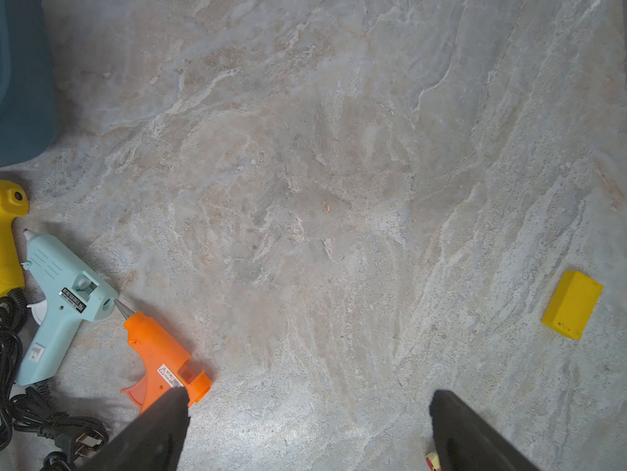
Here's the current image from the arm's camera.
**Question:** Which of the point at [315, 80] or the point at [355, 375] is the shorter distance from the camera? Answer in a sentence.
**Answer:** Looking at the point at [315, 80] and the point at [355, 375], what sits nearer the lens is the point at [355, 375].

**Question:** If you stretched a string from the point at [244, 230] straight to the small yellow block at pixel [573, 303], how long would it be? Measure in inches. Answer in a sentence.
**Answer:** As the crow flies, the point at [244, 230] to the small yellow block at pixel [573, 303] is 13.9 inches.

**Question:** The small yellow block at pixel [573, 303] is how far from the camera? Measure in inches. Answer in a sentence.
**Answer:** From the lens, the small yellow block at pixel [573, 303] is about 10.8 inches away.

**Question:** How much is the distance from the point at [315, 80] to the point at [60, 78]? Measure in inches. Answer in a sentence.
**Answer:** Between the point at [315, 80] and the point at [60, 78], the distance is 11.8 inches.

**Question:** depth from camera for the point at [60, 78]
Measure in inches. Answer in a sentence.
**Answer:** The range from the camera to the point at [60, 78] is 12.4 inches.

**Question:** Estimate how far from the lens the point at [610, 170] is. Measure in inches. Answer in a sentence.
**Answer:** Seen from the camera, the point at [610, 170] lies at a depth of 12.2 inches.

